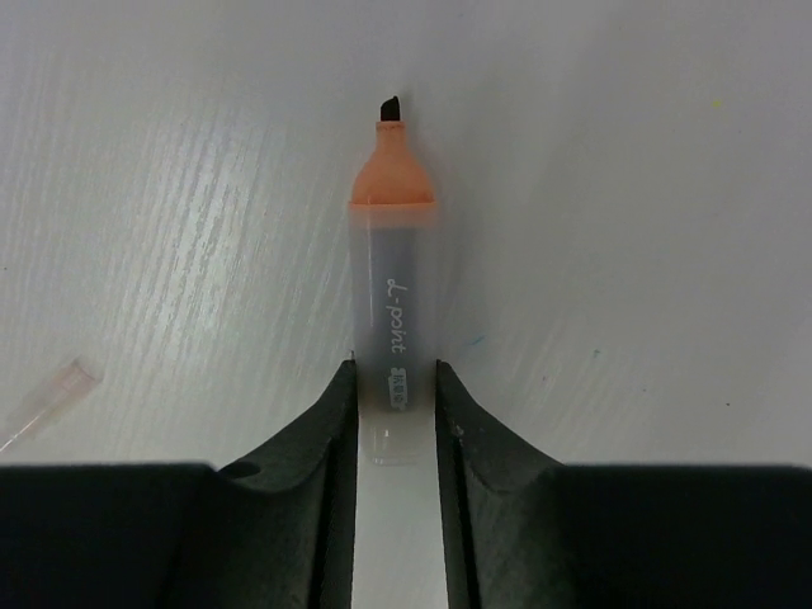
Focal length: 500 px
Operator: Longest visible extent of the marker? Tell me briefly.
Robot: I make the marker about 10.3 cm.
Operator: check: width of the marker < 4 cm? Return a boolean.
Robot: True
